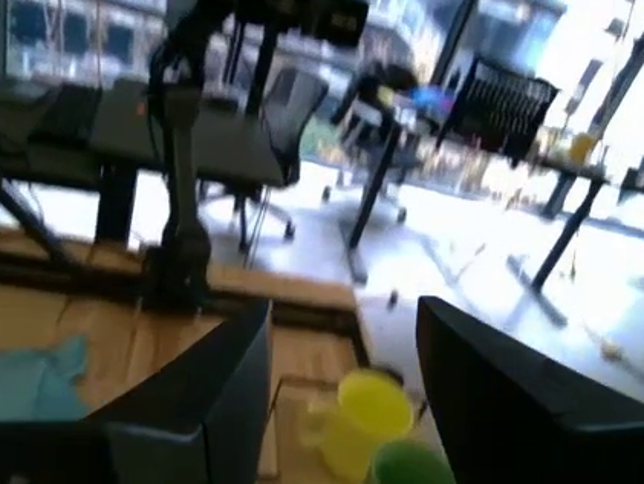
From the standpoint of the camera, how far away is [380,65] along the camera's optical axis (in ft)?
12.461

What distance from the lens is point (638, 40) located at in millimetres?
4304

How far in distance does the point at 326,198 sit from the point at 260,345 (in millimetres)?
3898

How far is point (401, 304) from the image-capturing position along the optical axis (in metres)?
2.971

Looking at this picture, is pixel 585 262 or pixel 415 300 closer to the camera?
pixel 415 300

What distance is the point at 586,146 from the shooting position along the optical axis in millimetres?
3134

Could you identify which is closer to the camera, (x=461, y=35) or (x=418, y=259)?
(x=418, y=259)

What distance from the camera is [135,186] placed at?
120.1 cm

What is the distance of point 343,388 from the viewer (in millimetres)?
554

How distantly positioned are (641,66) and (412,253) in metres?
2.827

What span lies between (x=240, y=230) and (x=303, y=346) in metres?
2.204

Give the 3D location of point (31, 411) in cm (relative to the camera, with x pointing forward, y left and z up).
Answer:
(64.5, 38.8, -22.6)

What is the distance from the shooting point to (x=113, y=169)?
116.8 centimetres

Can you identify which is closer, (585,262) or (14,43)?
(14,43)

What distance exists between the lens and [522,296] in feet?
11.624

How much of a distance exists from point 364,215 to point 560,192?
203.9 centimetres

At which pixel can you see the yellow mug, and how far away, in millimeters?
[364, 414], 570 millimeters

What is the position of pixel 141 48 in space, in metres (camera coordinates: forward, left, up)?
(3.689, 1.379, 1.477)
